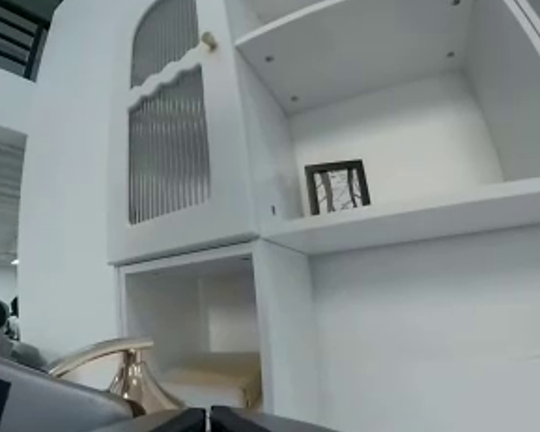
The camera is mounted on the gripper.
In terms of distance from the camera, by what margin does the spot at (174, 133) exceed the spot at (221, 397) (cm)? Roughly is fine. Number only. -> 9
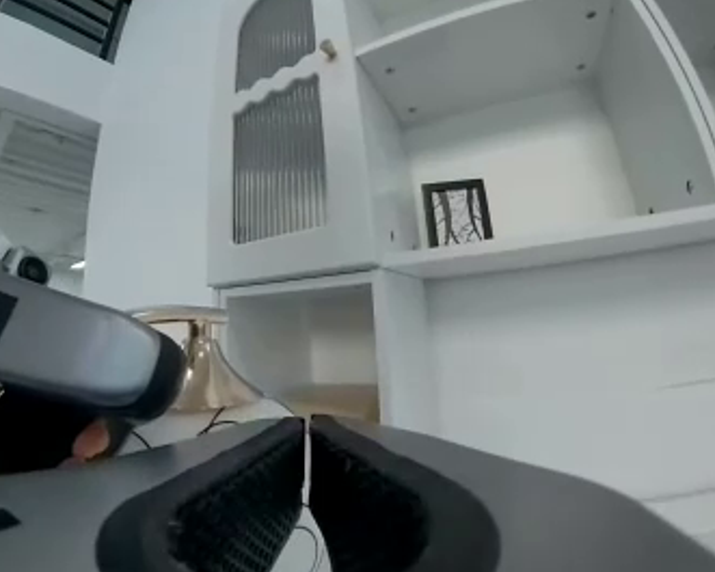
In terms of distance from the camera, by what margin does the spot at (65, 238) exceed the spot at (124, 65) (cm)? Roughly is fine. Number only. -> 213
